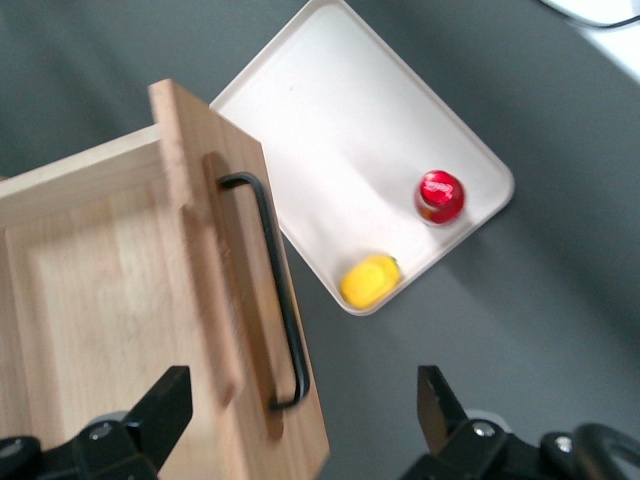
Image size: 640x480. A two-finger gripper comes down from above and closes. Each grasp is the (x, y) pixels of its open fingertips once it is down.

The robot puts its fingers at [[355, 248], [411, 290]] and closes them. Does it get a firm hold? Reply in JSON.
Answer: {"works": true}

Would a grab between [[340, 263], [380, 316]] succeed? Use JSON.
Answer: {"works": true}

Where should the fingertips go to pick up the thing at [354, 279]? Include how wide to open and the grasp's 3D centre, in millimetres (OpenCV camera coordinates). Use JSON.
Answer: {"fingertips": [[354, 257], [389, 304]], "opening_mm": 74, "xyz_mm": [61, 52, 499]}

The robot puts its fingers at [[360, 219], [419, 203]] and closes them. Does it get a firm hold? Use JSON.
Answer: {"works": false, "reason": "finger_hits_object"}

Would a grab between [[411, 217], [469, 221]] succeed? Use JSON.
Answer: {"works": false, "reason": "slips"}

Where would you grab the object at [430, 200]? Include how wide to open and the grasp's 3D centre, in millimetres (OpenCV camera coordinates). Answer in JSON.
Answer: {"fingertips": [[407, 193], [474, 204]], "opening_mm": 68, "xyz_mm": [119, -43, 396]}

